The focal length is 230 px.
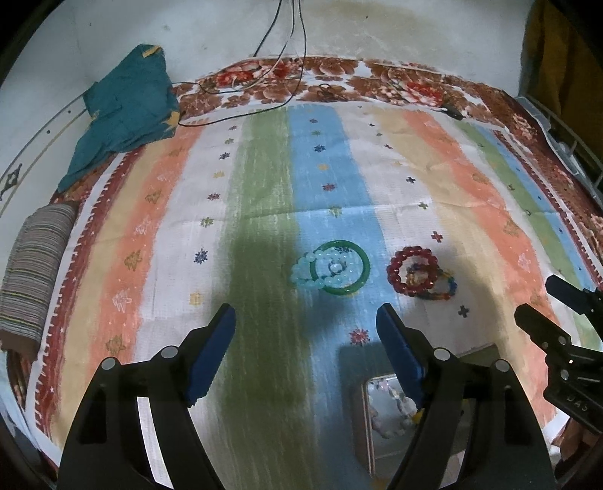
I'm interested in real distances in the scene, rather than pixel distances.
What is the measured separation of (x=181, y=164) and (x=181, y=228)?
18.9 centimetres

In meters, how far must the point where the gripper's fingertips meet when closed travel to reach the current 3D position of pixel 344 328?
0.126

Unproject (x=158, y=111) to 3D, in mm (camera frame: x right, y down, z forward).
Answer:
(-451, -422, 511)

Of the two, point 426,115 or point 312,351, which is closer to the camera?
point 312,351

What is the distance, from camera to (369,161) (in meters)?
0.391

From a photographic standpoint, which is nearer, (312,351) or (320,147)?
(312,351)

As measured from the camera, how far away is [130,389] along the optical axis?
0.184ft

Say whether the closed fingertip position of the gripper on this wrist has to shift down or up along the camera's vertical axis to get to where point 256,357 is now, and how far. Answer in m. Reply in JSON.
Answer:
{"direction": "down", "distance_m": 0.077}

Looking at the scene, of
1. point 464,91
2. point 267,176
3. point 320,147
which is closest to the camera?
point 267,176

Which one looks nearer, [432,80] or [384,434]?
[384,434]

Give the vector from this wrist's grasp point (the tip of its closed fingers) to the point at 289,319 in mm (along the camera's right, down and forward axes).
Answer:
(-17, 41, 112)

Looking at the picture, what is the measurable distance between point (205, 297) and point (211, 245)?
75mm

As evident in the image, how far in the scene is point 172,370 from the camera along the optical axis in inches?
2.48

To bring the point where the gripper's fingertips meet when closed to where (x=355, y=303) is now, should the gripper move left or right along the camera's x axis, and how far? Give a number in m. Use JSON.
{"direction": "right", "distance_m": 0.057}

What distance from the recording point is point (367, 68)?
0.623 meters

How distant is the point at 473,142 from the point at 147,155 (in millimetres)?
869

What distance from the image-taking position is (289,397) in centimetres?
19.1

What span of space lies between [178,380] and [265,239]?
9.76 inches

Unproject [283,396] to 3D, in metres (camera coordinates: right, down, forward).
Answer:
(-0.022, 0.144, 0.192)

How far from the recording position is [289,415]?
18.0 centimetres

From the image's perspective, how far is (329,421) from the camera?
177mm

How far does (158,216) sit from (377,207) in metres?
0.352

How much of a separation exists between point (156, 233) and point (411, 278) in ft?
1.226

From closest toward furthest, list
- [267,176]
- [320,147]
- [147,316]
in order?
[147,316] → [267,176] → [320,147]

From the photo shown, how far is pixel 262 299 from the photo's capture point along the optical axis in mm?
255

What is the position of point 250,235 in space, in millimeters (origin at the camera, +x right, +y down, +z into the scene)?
(-74, -18, 307)

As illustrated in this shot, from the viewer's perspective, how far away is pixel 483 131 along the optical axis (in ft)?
1.723
